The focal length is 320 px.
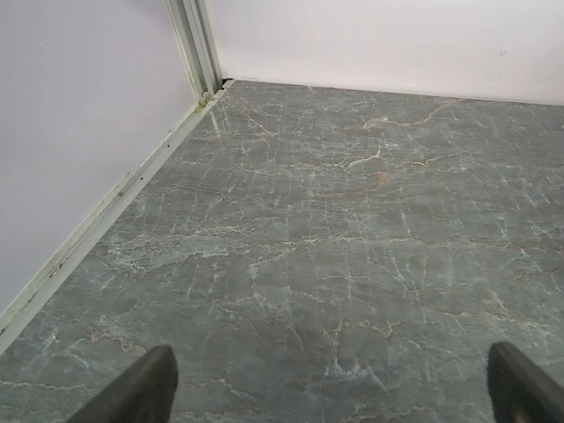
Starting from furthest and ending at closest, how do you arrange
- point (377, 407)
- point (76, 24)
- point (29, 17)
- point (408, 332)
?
1. point (76, 24)
2. point (29, 17)
3. point (408, 332)
4. point (377, 407)

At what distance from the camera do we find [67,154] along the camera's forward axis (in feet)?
1.043

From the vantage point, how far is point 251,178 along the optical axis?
31.1 centimetres

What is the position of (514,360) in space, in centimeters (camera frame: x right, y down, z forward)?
(6.2, 3.7, 8.0)

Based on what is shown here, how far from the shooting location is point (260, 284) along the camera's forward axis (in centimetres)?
23.4

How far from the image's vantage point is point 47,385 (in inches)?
8.33

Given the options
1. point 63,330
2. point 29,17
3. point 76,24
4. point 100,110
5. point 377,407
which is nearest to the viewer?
point 377,407

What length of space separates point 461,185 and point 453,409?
17.4 centimetres

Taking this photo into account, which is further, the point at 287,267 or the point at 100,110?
the point at 100,110

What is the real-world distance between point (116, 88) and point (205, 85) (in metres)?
0.146

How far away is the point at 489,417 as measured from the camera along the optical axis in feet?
0.531

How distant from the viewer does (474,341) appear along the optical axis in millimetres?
186

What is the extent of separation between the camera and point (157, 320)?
8.94 inches

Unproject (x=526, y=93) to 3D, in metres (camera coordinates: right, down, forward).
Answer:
(0.319, -0.145, 0.367)

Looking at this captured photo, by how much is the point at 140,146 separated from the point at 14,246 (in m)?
0.153

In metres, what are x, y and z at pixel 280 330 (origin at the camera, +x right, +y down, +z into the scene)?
(0.001, 0.069, 0.210)

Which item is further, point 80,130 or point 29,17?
point 80,130

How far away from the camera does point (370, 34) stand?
15.57 inches

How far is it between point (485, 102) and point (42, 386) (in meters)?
0.466

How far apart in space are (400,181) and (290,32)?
27.1cm

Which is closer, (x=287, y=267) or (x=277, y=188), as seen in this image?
(x=287, y=267)

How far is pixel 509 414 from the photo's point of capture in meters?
0.084

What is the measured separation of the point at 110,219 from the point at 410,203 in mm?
260
